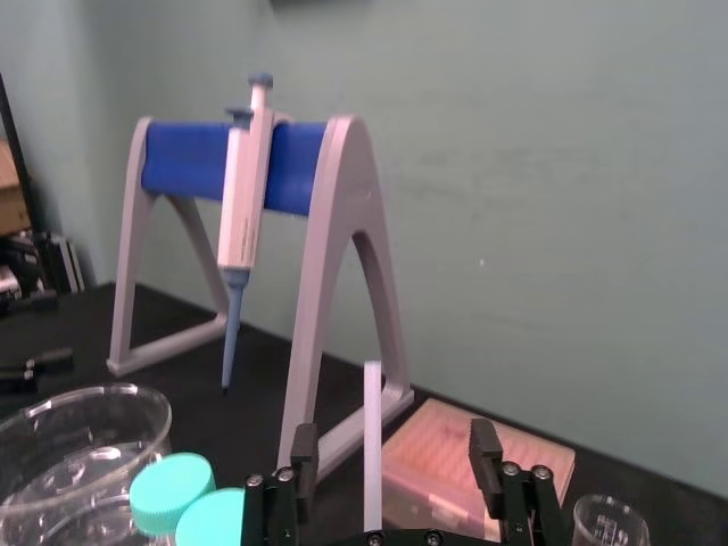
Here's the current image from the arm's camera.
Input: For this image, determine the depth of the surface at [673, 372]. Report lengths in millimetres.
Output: Depth: 581 millimetres.
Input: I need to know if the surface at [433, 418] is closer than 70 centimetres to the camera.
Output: yes
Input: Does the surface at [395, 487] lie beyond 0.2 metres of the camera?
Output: yes
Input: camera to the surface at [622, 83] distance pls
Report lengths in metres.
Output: About 0.527 metres.
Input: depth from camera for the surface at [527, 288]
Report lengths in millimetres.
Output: About 664 millimetres from the camera.
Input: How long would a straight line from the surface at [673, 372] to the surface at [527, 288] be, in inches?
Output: Looks like 8.4 inches.
